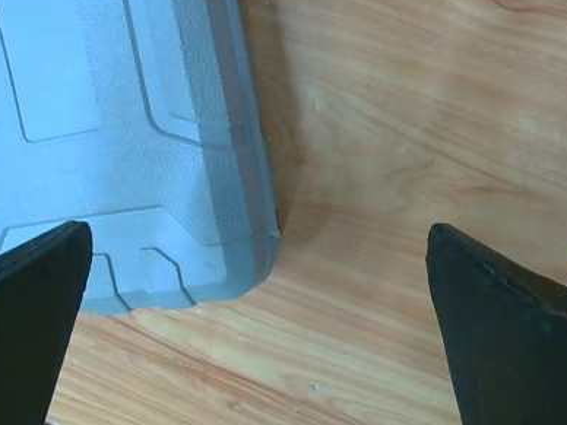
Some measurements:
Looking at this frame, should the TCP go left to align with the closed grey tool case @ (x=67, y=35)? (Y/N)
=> Y
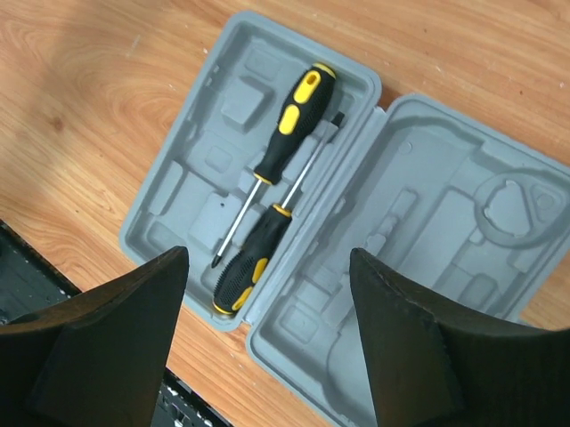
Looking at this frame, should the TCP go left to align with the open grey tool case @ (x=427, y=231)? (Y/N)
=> N
